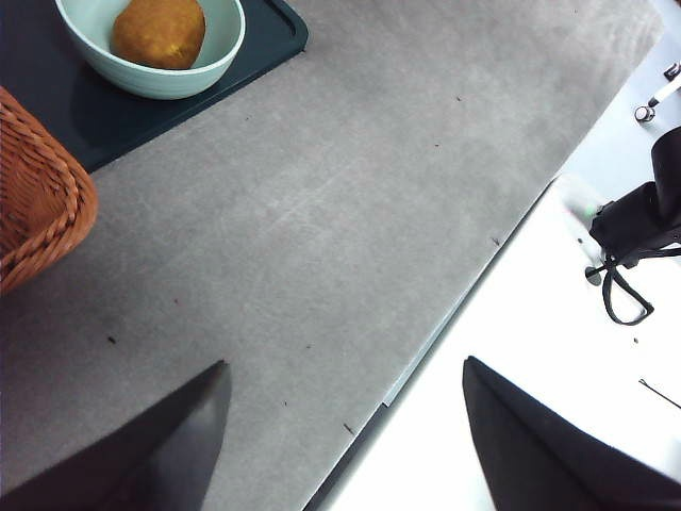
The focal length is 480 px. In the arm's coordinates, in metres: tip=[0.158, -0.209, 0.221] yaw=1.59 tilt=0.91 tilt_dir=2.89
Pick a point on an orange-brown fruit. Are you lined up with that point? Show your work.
Orange-brown fruit: pixel (160, 34)
Spot straight below the gripper: (241, 460)
Offset right in the image ≈ -0.092 m
Offset up in the image ≈ 0.260 m
Image right, in the arm's axes = (cos(yaw), sin(yaw)) = (cos(1.59), sin(1.59)) = (-0.019, 1.000)
Image up, in the arm's axes = (-sin(yaw), cos(yaw)) = (-1.000, -0.019)
Move = offset right · image right + offset up · image up = -0.092 · (-0.019, 1.000) + 0.260 · (-1.000, -0.019) = (-0.258, -0.097) m
New position = tip + move = (0.158, -0.209) + (-0.258, -0.097) = (-0.100, -0.306) m
Distance to move = √((-0.258)² + (-0.097)²) = 0.276 m
Lined up (within 0.02 m)? 0.276 ≥ 0.02, so no
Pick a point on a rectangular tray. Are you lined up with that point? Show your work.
Rectangular tray: pixel (100, 121)
Spot straight below the gripper: (241, 460)
Offset right in the image ≈ -0.123 m
Offset up in the image ≈ 0.213 m
Image right, in the arm's axes = (cos(yaw), sin(yaw)) = (cos(1.59), sin(1.59)) = (-0.019, 1.000)
Image up, in the arm's axes = (-sin(yaw), cos(yaw)) = (-1.000, -0.019)
Move = offset right · image right + offset up · image up = -0.123 · (-0.019, 1.000) + 0.213 · (-1.000, -0.019) = (-0.211, -0.127) m
New position = tip + move = (0.158, -0.209) + (-0.211, -0.127) = (-0.053, -0.336) m
Distance to move = √((-0.211)² + (-0.127)²) = 0.246 m
Lined up (within 0.02 m)? 0.246 ≥ 0.02, so no
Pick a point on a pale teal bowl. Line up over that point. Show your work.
Pale teal bowl: pixel (88, 18)
Spot straight below the gripper: (241, 460)
Offset right in the image ≈ -0.145 m
Offset up in the image ≈ 0.282 m
Image right, in the arm's axes = (cos(yaw), sin(yaw)) = (cos(1.59), sin(1.59)) = (-0.019, 1.000)
Image up, in the arm's axes = (-sin(yaw), cos(yaw)) = (-1.000, -0.019)
Move = offset right · image right + offset up · image up = -0.145 · (-0.019, 1.000) + 0.282 · (-1.000, -0.019) = (-0.279, -0.150) m
New position = tip + move = (0.158, -0.209) + (-0.279, -0.150) = (-0.121, -0.359) m
Distance to move = √((-0.279)² + (-0.150)²) = 0.317 m
Lined up before the move (within 0.02 m)? 0.317 ≥ 0.02, so no
